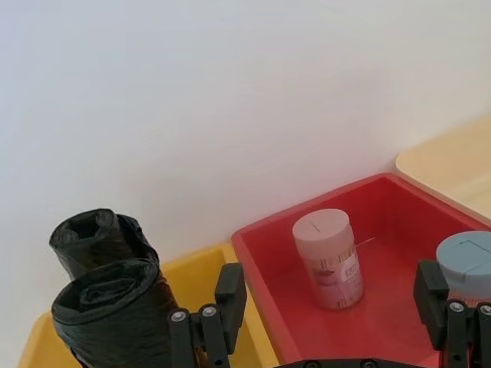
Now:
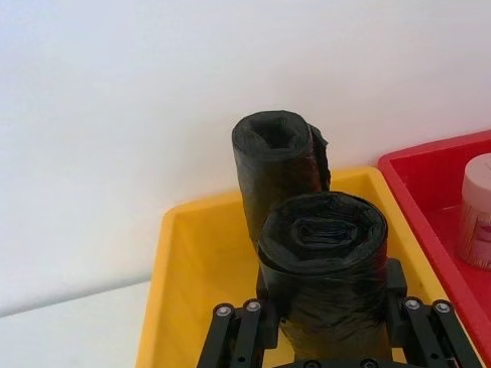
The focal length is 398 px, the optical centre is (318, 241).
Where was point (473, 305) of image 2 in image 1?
[288, 337]
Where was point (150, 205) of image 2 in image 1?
[16, 315]
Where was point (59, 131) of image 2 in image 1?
out of view
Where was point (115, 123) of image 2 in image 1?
out of view
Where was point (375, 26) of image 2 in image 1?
[193, 131]
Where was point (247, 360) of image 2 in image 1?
on the gripper
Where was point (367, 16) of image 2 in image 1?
[184, 124]
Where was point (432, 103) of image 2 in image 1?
[265, 181]
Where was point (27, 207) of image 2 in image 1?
out of view
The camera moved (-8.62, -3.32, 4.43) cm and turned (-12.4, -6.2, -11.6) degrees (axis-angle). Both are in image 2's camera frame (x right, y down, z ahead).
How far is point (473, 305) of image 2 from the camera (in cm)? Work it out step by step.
In image 1: (288, 337)
Lens distortion: small
Corrected for the turn = (288, 337) rotated by (12.4, 6.2, 11.6) degrees = (322, 246)
Shift in x = 322 - 473 = -151 px
Pixels from centre = 322 - 318 = 4 px
Depth = (focal length * move right - pixels from centre * move ahead) / shift = (398 * (-8.62) - 4 * 4.43) / (-151) = (-3430.76 - 17.72) / (-151) = -3448.48 / (-151) = 22.8 cm
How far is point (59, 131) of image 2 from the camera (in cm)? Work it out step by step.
In image 1: out of view, so can't triangulate
Estimated depth: about 26.5 cm
